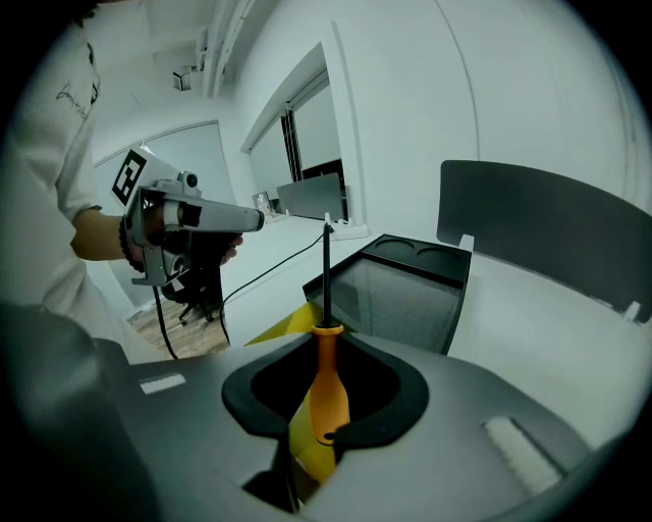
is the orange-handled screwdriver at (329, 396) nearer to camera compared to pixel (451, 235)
yes

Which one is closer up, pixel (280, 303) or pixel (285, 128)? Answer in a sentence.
Comparing how far pixel (280, 303) and pixel (285, 128) are from the camera, the nearer is pixel (280, 303).

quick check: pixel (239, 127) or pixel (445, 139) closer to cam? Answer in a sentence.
Depth-wise, of pixel (239, 127) and pixel (445, 139), the nearer is pixel (445, 139).

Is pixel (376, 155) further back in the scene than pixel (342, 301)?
yes

